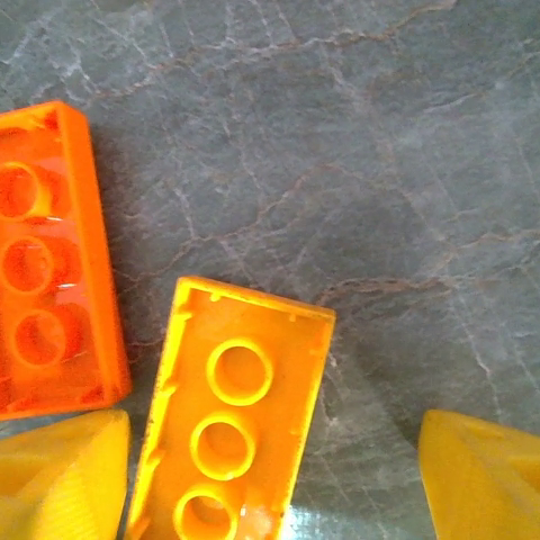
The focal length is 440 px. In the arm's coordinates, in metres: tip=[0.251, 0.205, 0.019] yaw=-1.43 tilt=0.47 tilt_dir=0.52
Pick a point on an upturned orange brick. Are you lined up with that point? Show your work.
Upturned orange brick: at (28, 259)
Going straight down, the gripper lands at: (276, 431)
Gap right in the image ~ -0.054 m
Gap up in the image ~ 0.037 m
Image right, in the arm's axes = (cos(yaw), sin(yaw)) = (cos(-1.43), sin(-1.43)) = (0.140, -0.990)
Image up, in the arm's axes = (-sin(yaw), cos(yaw)) = (0.990, 0.140)
Move = gap right * image right + gap up * image up = -0.054 * (0.140, -0.990) + 0.037 * (0.990, 0.140) = (0.029, 0.059) m
Target = tip + move = (0.251, 0.205) + (0.029, 0.059) = (0.280, 0.264) m
Length of the move = sqrt(0.029**2 + 0.059**2) = 0.066 m
Lined up (within 0.02 m)? 0.066 >= 0.02, so no
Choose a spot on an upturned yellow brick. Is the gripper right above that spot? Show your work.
Upturned yellow brick: at (231, 411)
Going straight down, the gripper lands at: (276, 431)
Gap right in the image ~ -0.008 m
Gap up in the image ~ 0.006 m
Image right, in the arm's axes = (cos(yaw), sin(yaw)) = (cos(-1.43), sin(-1.43)) = (0.140, -0.990)
Image up, in the arm's axes = (-sin(yaw), cos(yaw)) = (0.990, 0.140)
Move = gap right * image right + gap up * image up = -0.008 * (0.140, -0.990) + 0.006 * (0.990, 0.140) = (0.005, 0.009) m
Target = tip + move = (0.251, 0.205) + (0.005, 0.009) = (0.256, 0.214) m
Length of the move = sqrt(0.005**2 + 0.009**2) = 0.010 m
Lined up (within 0.02 m)? 0.010 < 0.02, so yes
